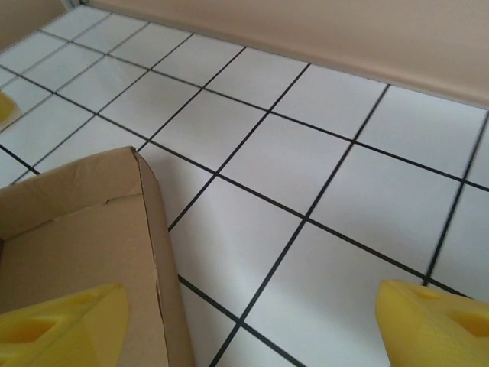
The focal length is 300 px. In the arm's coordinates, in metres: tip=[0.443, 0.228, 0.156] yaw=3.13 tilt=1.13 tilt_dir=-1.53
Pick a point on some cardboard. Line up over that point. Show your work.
Cardboard: at (84, 225)
Spot straight below the gripper: (274, 364)
Gap right in the picture: about -0.176 m
Gap up in the picture: about 0.121 m
Picture right, in the arm's axes = (cos(yaw), sin(yaw)) = (cos(3.13), sin(3.13)) = (-1.000, 0.012)
Picture up, in the arm's axes = (-sin(yaw), cos(yaw)) = (-0.012, -1.000)
Move = gap right * picture right + gap up * picture up = -0.176 * (-1.000, 0.012) + 0.121 * (-0.012, -1.000) = (0.175, -0.123) m
Target = tip + move = (0.443, 0.228) + (0.175, -0.123) = (0.618, 0.105) m
Length of the move = sqrt(0.175^2 + (-0.123)^2) = 0.214 m
Lined up before the move (within 0.02 m)? 0.214 >= 0.02, so no
